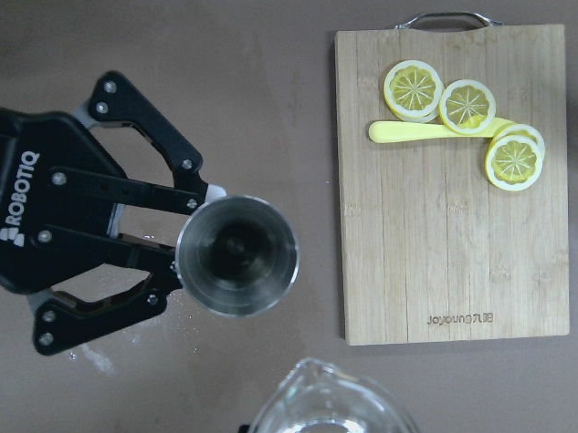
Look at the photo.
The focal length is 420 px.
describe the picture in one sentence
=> A black Robotiq gripper holds a metal cup beside a wooden cutting board with lemon slices and a yellow utensil on it, with a clear spouted container at the bottom edge.
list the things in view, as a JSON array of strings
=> ["robot gripper", "metal cup", "wooden cutting board", "lemon slices", "yellow-handled utensil", "clear container with a spout"]
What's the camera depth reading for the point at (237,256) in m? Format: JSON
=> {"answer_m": 0.203}
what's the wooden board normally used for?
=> It's used as a surface for cutting and preparing food.
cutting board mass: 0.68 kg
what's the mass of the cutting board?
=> 0.68 kg
